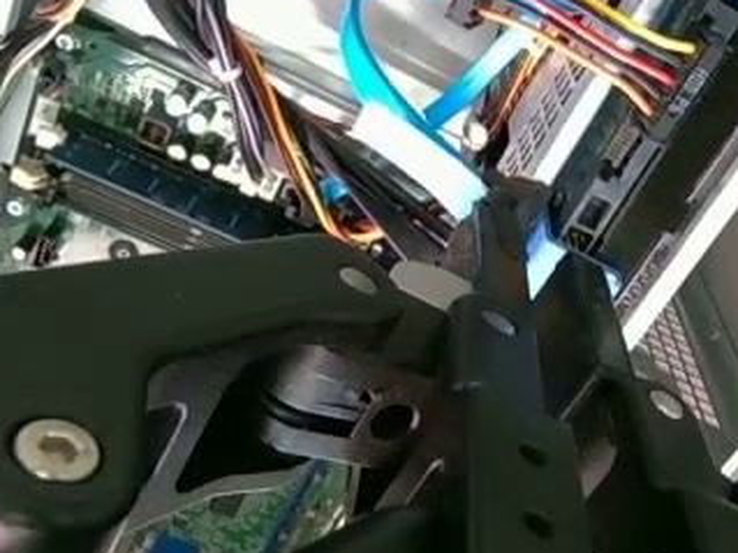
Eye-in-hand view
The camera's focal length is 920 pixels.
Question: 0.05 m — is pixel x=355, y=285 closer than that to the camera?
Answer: Nope.

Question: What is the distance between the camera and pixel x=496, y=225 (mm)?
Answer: About 149 mm.

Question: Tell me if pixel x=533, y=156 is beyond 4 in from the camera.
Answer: Yep.

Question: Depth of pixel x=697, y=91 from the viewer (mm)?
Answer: About 184 mm.

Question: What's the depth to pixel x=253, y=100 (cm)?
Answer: About 29.1 cm.

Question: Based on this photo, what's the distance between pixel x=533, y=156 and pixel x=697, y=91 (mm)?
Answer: About 53 mm.

